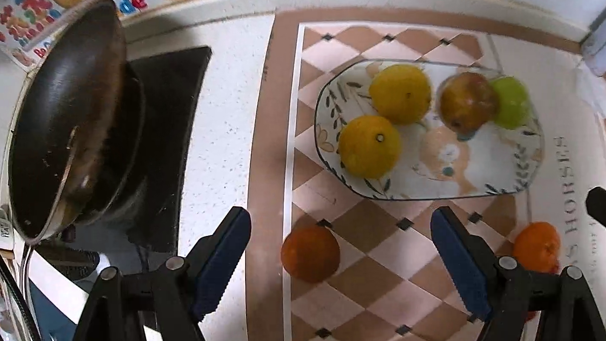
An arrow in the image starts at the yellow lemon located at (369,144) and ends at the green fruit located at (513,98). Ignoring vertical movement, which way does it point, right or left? Right
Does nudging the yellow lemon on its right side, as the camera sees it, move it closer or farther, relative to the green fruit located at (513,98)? Farther
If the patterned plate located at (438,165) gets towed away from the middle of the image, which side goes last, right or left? Left
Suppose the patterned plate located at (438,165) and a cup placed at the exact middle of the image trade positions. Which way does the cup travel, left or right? Right
